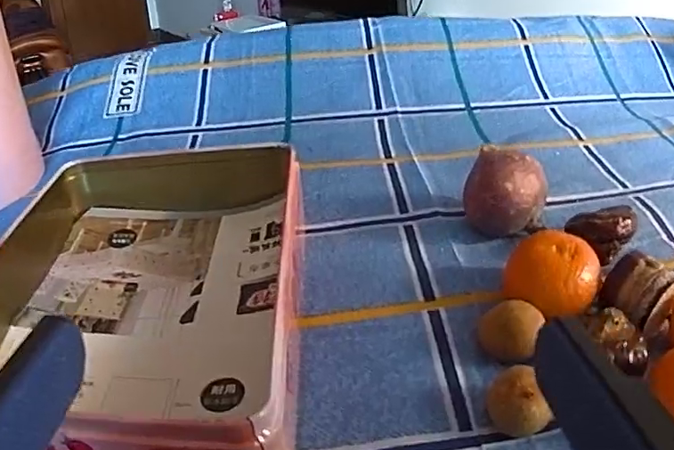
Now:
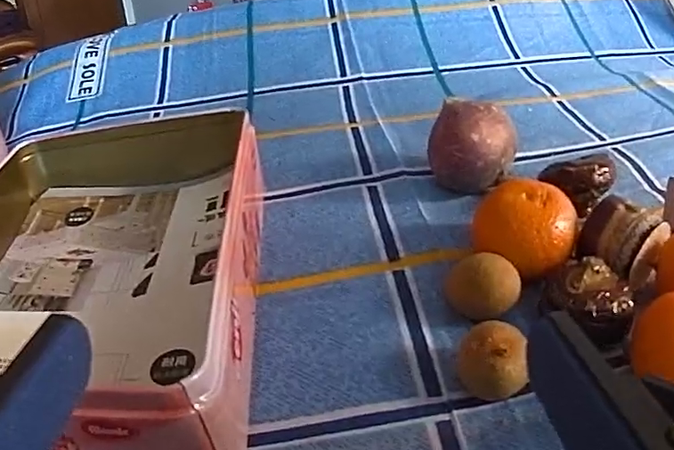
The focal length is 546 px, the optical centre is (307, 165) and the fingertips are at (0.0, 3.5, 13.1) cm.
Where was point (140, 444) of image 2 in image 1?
out of view
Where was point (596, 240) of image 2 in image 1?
[617, 292]
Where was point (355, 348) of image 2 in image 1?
[393, 384]
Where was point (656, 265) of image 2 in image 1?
[670, 316]
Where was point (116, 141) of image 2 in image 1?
[162, 167]
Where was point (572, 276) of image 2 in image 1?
[594, 326]
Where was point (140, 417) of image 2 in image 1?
[205, 446]
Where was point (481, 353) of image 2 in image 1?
[509, 395]
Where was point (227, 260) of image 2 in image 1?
[284, 300]
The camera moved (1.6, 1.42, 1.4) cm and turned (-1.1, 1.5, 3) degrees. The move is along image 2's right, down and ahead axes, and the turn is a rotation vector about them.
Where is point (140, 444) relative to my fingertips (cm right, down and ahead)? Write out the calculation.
In image 1: out of view, so can't triangulate
Depth: about 13.8 cm
Right of the camera: about -4.8 cm
Down from the camera: about 8.1 cm
From the fingertips = (right, down, depth) - fingertips = (-4.8, 8.1, 13.8) - (0.0, 3.5, 13.1) = (-4.8, 4.6, 0.7) cm
Between the fingers? no
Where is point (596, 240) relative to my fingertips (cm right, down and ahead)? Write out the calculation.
In image 1: (617, 292)
Lens distortion: too large to triangulate
Depth: about 19.5 cm
Right of the camera: about 11.6 cm
Down from the camera: about 3.0 cm
From the fingertips = (right, down, depth) - fingertips = (11.6, 3.0, 19.5) - (0.0, 3.5, 13.1) = (11.6, -0.5, 6.4) cm
Between the fingers? no
